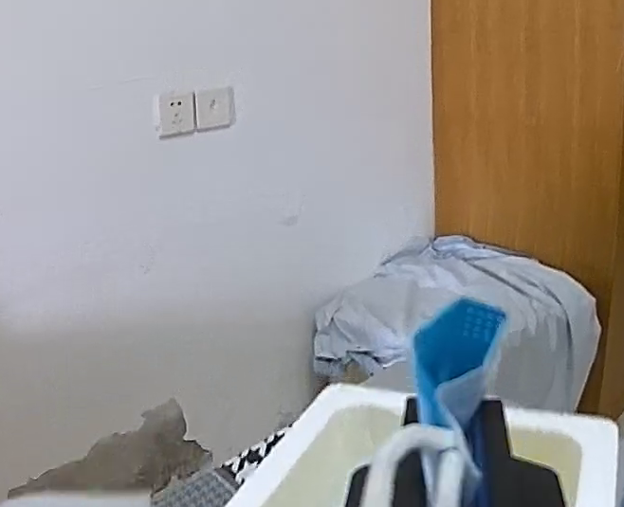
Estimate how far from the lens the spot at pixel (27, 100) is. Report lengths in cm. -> 96.8
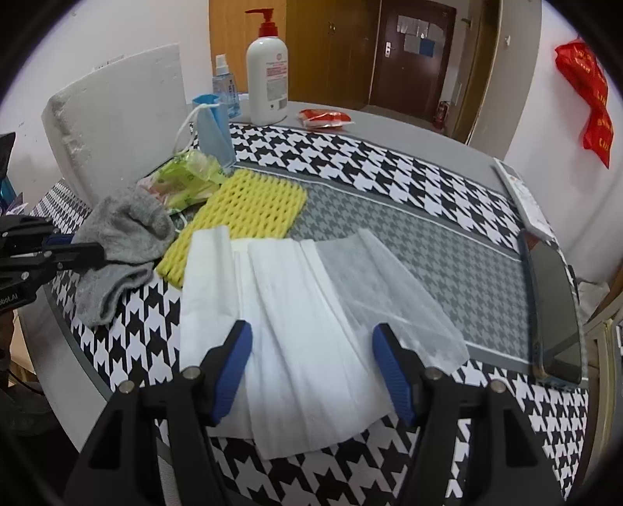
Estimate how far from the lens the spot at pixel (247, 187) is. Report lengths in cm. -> 17.8
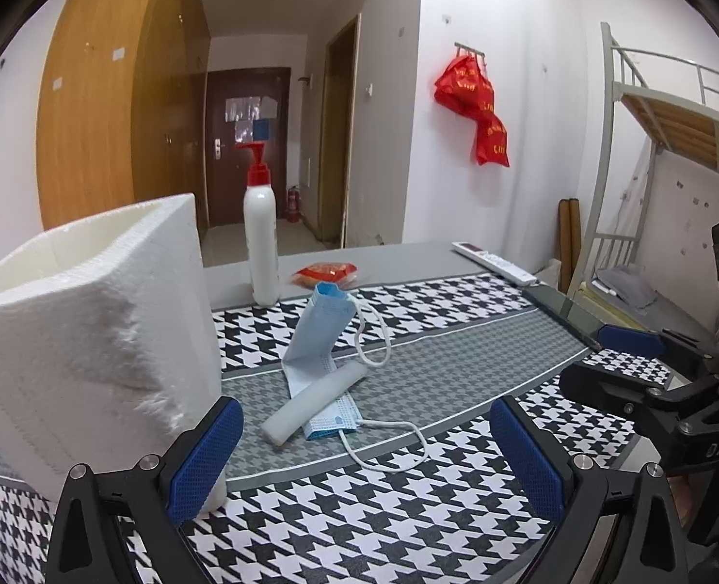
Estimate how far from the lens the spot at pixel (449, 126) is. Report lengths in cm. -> 127.5
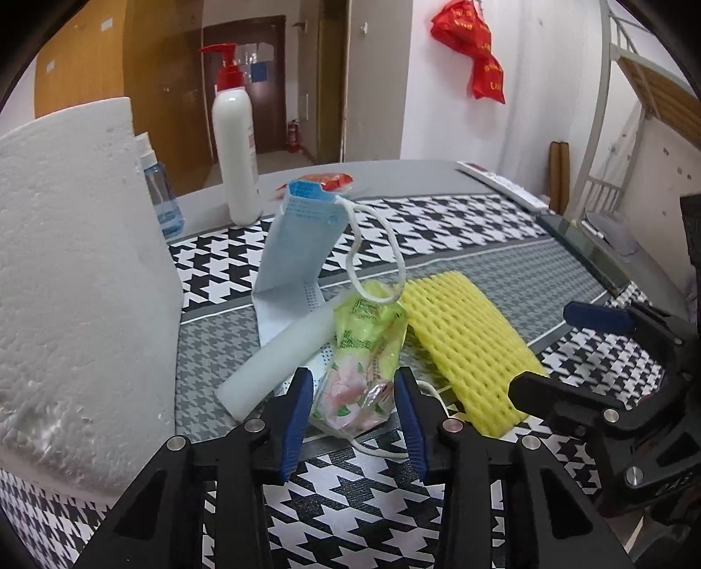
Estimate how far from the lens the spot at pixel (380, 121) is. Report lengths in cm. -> 124.1
